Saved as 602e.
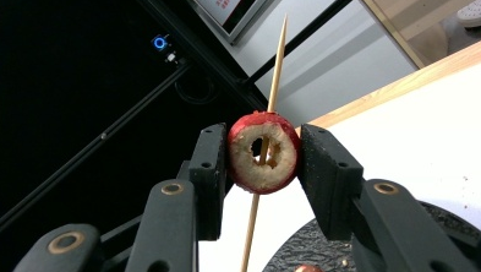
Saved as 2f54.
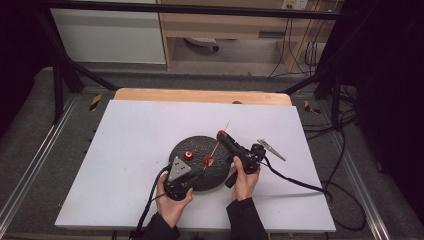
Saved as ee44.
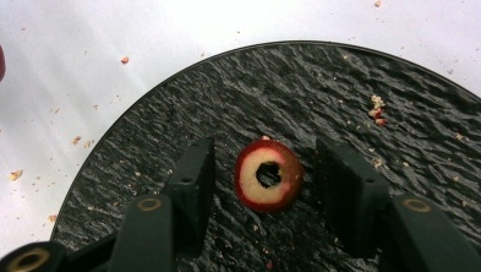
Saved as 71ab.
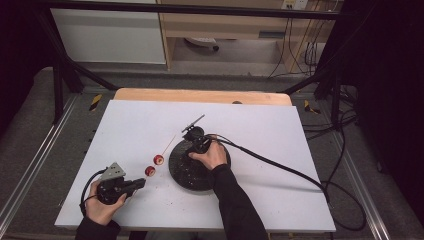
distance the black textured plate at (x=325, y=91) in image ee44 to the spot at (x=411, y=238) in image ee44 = 75 mm
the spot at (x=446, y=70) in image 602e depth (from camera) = 350 mm
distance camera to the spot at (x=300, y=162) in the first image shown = 107 mm
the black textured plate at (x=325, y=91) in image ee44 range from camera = 116 mm
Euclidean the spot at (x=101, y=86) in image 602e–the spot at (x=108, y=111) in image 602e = 129 mm
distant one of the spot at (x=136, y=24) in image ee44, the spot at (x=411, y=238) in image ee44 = the spot at (x=136, y=24) in image ee44
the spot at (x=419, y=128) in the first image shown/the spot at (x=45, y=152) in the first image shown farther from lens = the spot at (x=45, y=152) in the first image shown
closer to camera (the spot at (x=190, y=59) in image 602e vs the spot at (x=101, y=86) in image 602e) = the spot at (x=101, y=86) in image 602e
